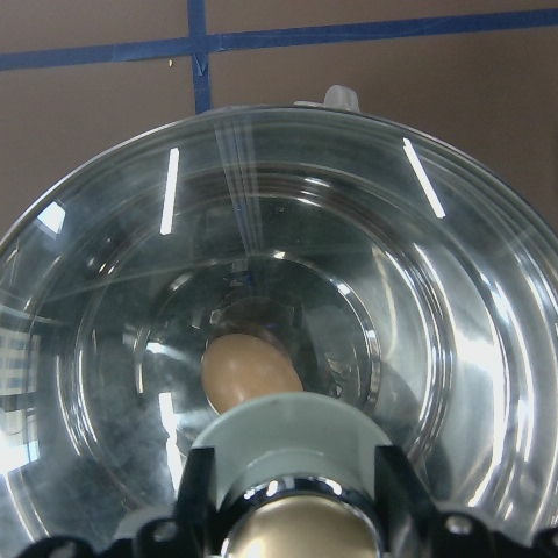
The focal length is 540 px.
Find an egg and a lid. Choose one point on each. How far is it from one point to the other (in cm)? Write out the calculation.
Egg: pixel (244, 366), depth ≈ 27.9 cm
Lid: pixel (335, 237), depth ≈ 26.9 cm
Offset across the image ≈ 8.0 cm
Depth offset = 27.9 - 26.9 = 1.0 cm
Total distance = √(offset across the image² + depth offset²) = √(8.0² + 1.0²) = 8.1 cm
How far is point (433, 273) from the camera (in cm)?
24.9
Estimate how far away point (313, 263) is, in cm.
28.4
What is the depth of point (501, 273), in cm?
21.1
